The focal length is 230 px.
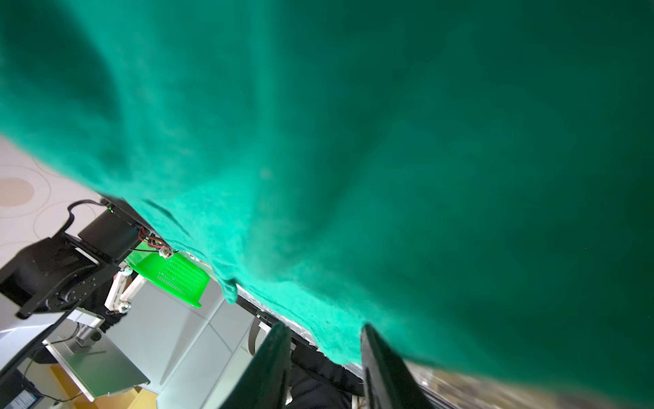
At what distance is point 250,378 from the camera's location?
2.58 inches

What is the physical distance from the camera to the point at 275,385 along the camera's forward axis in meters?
0.078

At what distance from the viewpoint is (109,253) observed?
0.360 meters

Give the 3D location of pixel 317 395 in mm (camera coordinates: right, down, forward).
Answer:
(-31, 700, 895)

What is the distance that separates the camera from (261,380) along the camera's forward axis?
6.5cm

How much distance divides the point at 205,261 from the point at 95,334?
91.6 centimetres

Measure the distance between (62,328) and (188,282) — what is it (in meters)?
0.371

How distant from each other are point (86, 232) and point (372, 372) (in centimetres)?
46.6

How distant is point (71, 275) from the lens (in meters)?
0.317

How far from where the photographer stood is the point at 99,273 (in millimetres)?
350

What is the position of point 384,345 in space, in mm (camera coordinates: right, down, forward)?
(20, 45, 77)

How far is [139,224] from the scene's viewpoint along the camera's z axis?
37.9 centimetres

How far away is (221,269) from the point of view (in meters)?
0.213

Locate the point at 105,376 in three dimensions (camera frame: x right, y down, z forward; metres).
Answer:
(-0.675, 0.496, 0.701)

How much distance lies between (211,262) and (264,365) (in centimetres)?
16.5

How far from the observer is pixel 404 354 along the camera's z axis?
121 millimetres

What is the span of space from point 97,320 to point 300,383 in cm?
74.0
